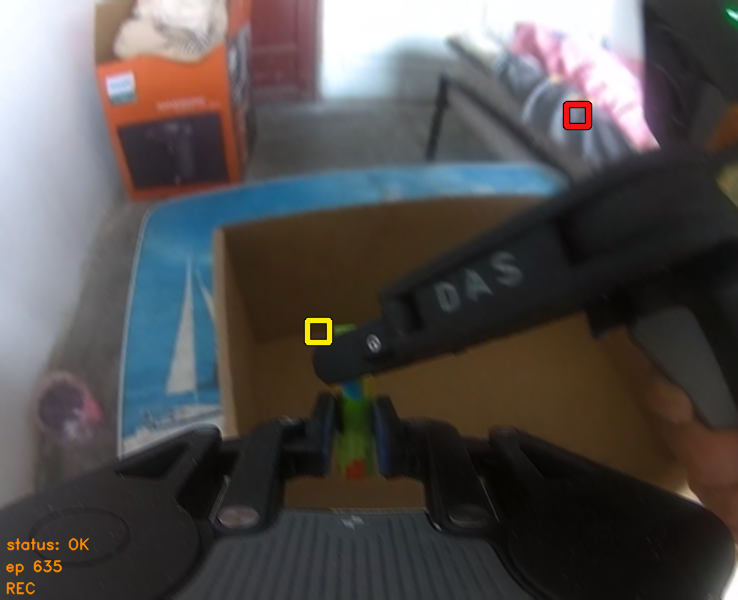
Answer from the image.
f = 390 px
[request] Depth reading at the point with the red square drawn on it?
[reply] 59.8 cm
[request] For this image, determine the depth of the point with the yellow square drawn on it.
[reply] 28.9 cm
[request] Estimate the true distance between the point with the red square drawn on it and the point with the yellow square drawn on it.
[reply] 64.7 cm
